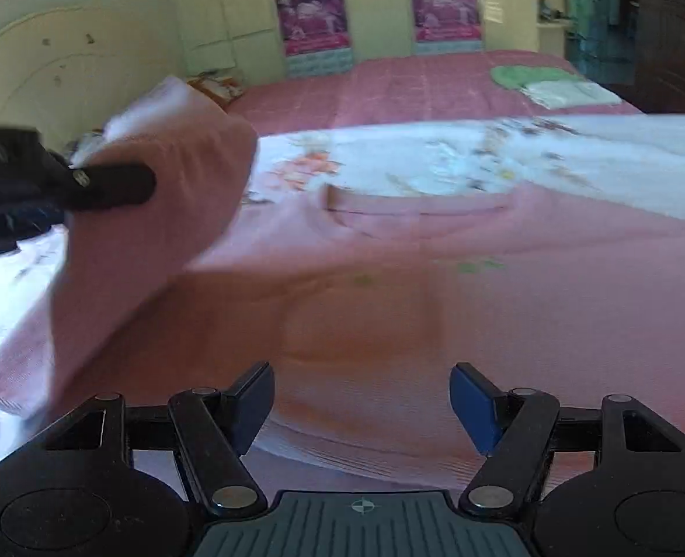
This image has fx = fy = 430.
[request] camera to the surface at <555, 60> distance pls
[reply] 5.1 feet.
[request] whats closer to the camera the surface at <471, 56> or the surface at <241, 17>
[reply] The surface at <471, 56>.
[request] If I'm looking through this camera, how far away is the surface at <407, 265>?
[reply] 0.9 feet.
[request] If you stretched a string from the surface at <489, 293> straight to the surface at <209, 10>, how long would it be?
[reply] 8.3 feet.
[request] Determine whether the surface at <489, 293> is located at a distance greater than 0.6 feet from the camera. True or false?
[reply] True.
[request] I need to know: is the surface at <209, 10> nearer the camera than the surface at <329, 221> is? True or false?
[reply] False.
